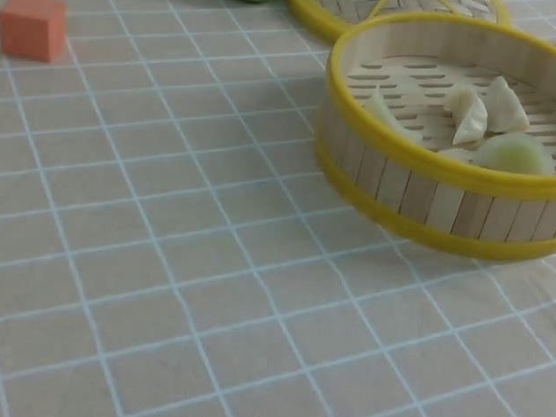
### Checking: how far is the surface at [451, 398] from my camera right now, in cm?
42.7

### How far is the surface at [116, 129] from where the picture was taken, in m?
0.564

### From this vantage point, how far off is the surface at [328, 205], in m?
0.539

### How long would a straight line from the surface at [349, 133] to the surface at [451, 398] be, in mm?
184

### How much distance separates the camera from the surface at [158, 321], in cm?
43.7

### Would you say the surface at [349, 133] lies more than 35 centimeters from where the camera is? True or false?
true

